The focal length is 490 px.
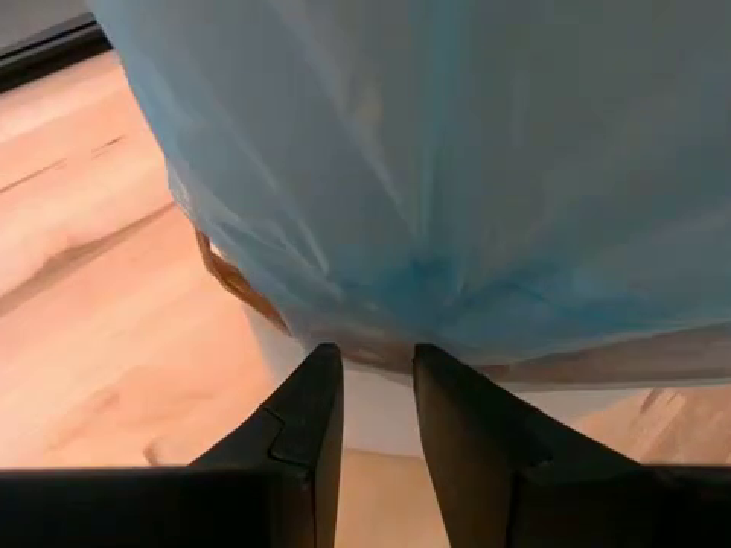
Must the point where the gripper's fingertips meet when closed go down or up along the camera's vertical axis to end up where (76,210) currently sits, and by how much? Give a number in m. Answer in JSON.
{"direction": "up", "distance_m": 0.064}

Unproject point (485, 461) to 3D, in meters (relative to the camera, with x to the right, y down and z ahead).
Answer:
(0.016, 0.026, 0.068)

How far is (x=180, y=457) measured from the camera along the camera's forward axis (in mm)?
253

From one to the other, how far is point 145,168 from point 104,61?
134 millimetres

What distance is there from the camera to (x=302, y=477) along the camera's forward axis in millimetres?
49

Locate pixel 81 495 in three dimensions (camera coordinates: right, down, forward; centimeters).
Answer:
(-2.0, 1.6, 3.3)

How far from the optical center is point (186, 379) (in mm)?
274

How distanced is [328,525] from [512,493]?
27 mm

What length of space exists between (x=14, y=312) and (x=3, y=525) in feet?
1.029

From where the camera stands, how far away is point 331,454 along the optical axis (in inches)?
2.86

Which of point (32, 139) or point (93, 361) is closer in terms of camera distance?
point (93, 361)

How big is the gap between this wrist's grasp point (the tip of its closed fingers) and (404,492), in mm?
174

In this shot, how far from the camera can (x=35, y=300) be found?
290 mm

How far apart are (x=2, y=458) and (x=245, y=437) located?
10.32 inches

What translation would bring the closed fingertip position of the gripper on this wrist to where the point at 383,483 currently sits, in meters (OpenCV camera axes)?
(0.005, 0.089, 0.147)

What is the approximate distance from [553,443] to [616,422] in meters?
0.261

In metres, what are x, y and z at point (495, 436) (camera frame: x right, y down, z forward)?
(0.017, 0.021, 0.065)

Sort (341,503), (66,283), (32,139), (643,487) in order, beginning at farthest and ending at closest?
(32,139)
(66,283)
(341,503)
(643,487)

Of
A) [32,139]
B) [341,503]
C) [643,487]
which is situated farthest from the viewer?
[32,139]

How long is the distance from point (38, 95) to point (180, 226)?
18.6cm

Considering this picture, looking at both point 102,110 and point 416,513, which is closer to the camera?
point 416,513

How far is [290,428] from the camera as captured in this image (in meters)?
0.065

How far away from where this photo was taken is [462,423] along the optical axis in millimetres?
76

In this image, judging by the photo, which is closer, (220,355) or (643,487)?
(643,487)

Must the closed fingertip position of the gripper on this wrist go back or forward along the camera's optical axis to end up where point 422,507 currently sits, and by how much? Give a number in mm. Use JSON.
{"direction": "forward", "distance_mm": 143}

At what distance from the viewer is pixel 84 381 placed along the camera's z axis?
26.8cm

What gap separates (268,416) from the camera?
6.8 cm
